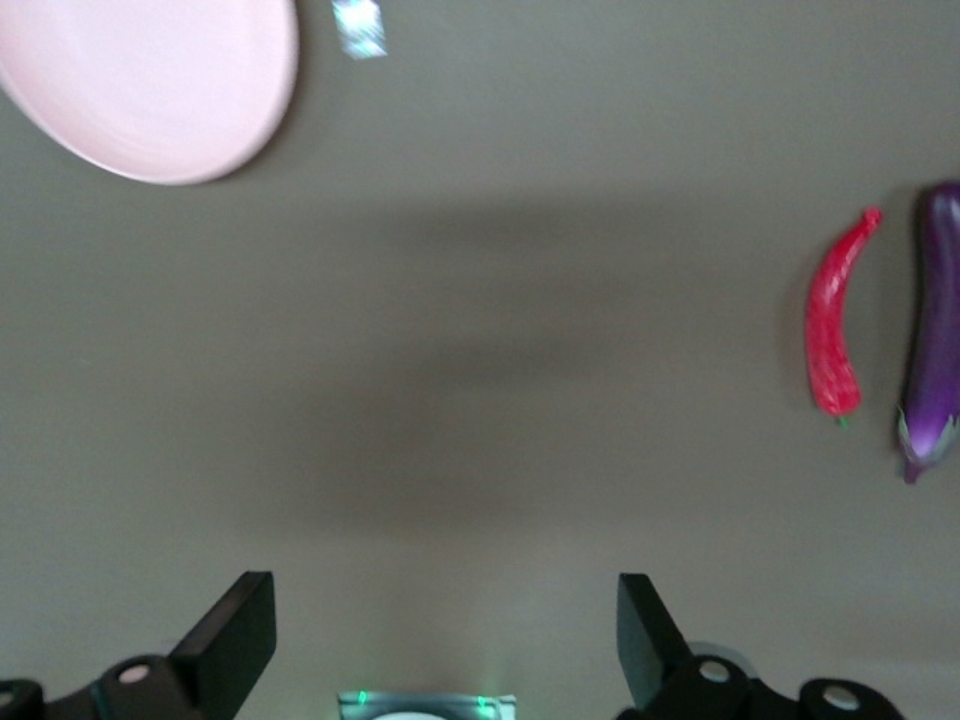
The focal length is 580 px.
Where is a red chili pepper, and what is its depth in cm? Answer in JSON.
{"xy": [834, 386], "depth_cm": 45.1}
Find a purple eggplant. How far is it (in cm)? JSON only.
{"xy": [932, 404], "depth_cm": 44.4}
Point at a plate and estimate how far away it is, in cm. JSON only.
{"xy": [165, 90], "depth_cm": 39.0}
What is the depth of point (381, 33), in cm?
37.8
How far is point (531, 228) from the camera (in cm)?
42.5
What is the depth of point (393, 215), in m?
0.424
